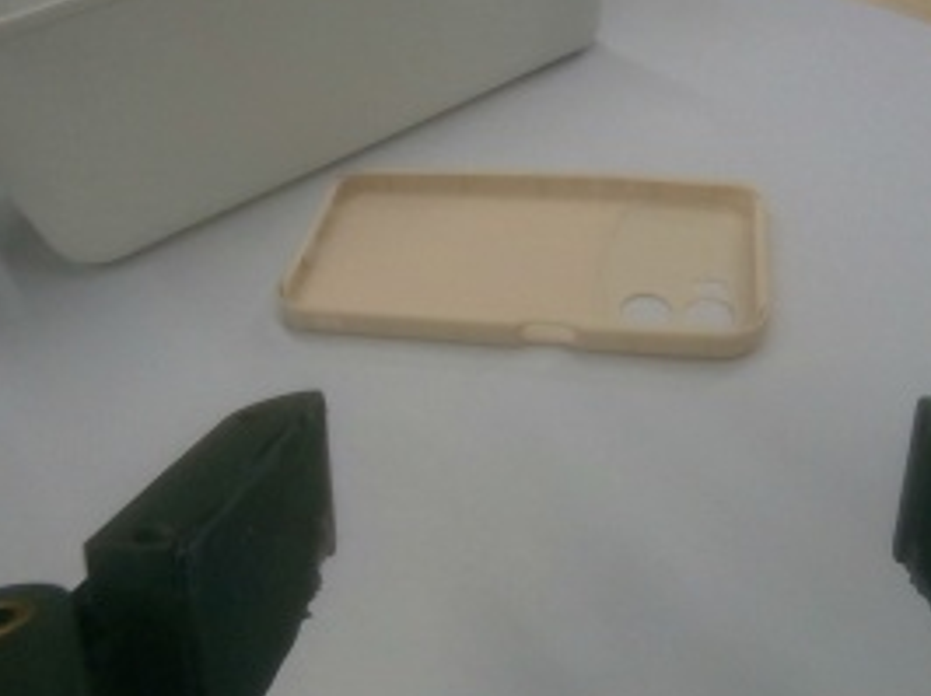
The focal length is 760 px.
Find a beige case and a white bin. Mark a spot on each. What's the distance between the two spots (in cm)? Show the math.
Beige case: pixel (589, 264), depth ≈ 27.1 cm
White bin: pixel (145, 85), depth ≈ 25.6 cm
Difference in the image plane ≈ 16.2 cm
Depth difference = 27.1 − 25.6 = 1.5 cm
Distance = √(difference in the image plane² + depth difference²) = √(16.2² + 1.5²) = 16.3 cm
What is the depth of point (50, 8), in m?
0.23
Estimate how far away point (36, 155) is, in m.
0.25
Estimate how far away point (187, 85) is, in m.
0.26
